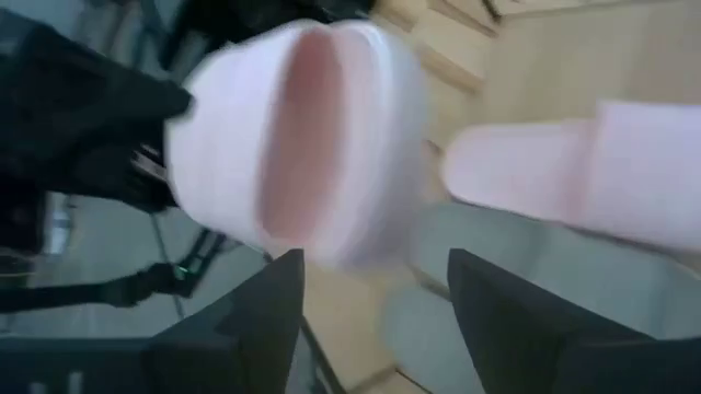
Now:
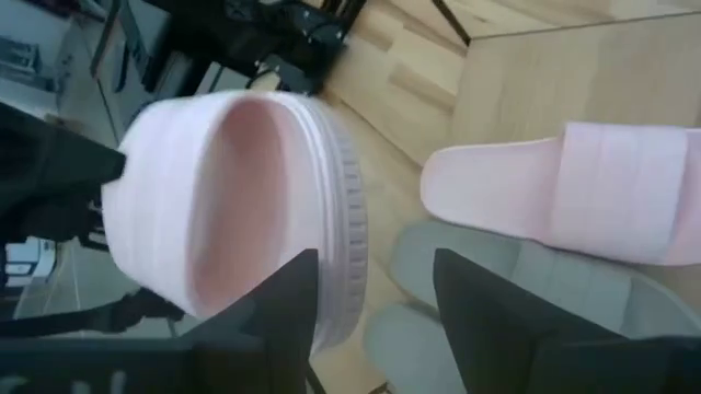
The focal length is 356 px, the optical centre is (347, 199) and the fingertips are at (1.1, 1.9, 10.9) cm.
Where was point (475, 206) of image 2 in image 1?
[498, 188]
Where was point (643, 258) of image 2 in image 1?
[678, 243]
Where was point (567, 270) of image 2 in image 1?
[595, 255]
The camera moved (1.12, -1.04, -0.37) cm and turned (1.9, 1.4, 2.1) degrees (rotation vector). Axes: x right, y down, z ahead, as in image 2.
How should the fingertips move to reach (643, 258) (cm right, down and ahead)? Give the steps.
Same point in image 1: (678, 243)
Lens distortion: small
Without the rotation = (678, 243) rotated by (-1.9, -1.4, -2.1) degrees = (665, 242)
Parallax in x = 665 - 643 = 22 px
Pixels from centre = 665 - 347 = 318 px
Depth = (focal length * move right - pixels from centre * move ahead) / parallax = (356 * 1.12 - 318 * (-0.37)) / 22 = (398.72 - (-117.66)) / 22 = 516.38 / 22 = 23.5 cm
Right of the camera ~ 19.8 cm
Down from the camera ~ 4.0 cm
Offset = (right, down, depth) - fingertips = (19.8, 4.0, 23.5) - (1.1, 1.9, 10.9) = (18.7, 2.1, 12.6) cm
Between the fingers? no
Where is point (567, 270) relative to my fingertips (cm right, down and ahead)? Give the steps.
Same point in image 1: (595, 255)
Lens distortion: small
Without the rotation = (595, 255) rotated by (-1.9, -1.4, -2.1) degrees = (586, 257)
Parallax in x = 586 - 567 = 19 px
Pixels from centre = 586 - 347 = 239 px
Depth = (focal length * move right - pixels from centre * move ahead) / parallax = (356 * 1.12 - 239 * (-0.37)) / 19 = (398.72 - (-88.43)) / 19 = 487.15 / 19 = 25.6 cm
Right of the camera ~ 16.0 cm
Down from the camera ~ 5.2 cm
Offset = (right, down, depth) - fingertips = (16.0, 5.2, 25.6) - (1.1, 1.9, 10.9) = (14.9, 3.3, 14.7) cm
Between the fingers? no
